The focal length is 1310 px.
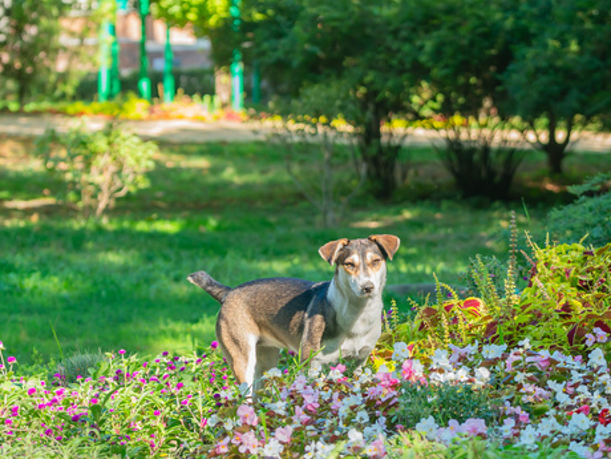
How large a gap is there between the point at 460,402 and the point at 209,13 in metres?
16.3

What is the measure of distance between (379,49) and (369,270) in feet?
39.9

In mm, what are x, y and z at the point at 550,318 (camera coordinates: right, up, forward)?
(1090, -395, 5762)

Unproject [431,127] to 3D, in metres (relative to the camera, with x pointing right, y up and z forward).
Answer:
(1.69, 1.37, 17.63)

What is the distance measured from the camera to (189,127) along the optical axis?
28.3 m

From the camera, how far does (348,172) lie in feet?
56.0

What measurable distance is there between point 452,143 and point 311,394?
13.0 m

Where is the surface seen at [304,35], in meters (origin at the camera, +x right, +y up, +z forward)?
(0.00, 2.51, 17.16)

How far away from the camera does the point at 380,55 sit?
1720 centimetres

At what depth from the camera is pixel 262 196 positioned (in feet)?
59.3

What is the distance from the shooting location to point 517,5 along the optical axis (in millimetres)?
17421

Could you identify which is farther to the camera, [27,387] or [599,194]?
[599,194]

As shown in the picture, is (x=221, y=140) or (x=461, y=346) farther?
(x=221, y=140)

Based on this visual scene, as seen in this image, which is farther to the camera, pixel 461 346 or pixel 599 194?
pixel 599 194

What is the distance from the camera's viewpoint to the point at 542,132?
72.3ft

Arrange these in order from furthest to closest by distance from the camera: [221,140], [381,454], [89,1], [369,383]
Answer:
[89,1]
[221,140]
[369,383]
[381,454]

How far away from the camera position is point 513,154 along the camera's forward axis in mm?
17551

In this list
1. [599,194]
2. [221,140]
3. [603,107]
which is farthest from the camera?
[221,140]

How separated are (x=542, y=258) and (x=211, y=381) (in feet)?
6.07

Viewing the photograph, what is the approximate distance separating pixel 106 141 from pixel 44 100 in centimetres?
1860

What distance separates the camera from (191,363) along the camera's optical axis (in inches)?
238

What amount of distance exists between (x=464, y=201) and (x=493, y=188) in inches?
20.9

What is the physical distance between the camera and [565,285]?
20.1 ft
